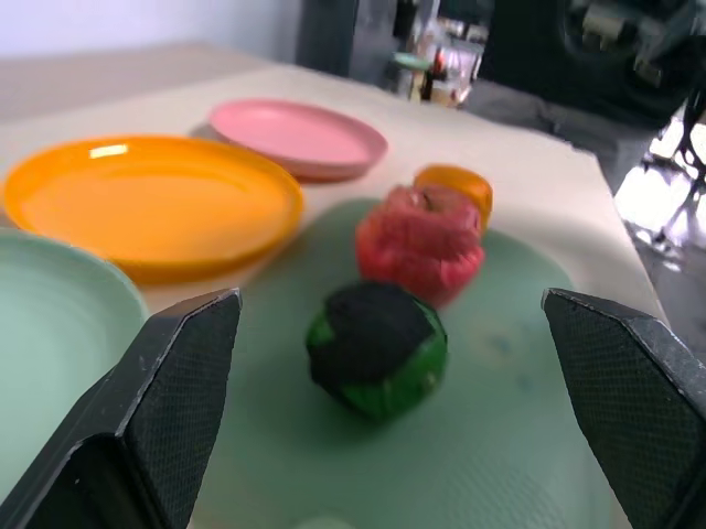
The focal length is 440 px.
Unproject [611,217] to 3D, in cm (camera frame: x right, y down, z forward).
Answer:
(29.9, -5.7, 50.1)

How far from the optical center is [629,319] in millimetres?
73

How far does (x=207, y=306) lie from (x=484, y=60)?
0.996 m

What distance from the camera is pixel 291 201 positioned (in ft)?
1.137

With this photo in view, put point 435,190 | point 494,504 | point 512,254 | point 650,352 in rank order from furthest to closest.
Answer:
point 512,254 → point 435,190 → point 494,504 → point 650,352

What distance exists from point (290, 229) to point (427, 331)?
153 millimetres

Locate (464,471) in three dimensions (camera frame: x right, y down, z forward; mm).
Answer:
(48, 89, 187)

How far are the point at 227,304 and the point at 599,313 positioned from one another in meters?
0.072

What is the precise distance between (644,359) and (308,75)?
34.95 inches

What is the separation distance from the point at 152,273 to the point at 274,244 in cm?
7.8

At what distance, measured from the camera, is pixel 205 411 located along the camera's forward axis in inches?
3.07

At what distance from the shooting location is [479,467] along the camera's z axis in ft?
0.624

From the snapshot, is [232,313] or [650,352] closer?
[650,352]

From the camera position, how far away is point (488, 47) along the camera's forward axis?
908 millimetres

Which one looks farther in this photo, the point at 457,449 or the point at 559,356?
the point at 457,449

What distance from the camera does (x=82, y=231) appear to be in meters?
0.275

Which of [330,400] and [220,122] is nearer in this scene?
[330,400]

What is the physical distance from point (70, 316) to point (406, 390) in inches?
6.54

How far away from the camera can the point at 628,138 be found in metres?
0.883

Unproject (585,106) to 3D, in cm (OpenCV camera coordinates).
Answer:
(47.6, -33.0, 88.8)

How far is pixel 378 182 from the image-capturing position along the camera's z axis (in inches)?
17.66

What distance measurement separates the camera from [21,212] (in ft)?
0.878

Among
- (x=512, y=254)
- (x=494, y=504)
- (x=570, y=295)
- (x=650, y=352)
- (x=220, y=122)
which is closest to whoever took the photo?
(x=650, y=352)
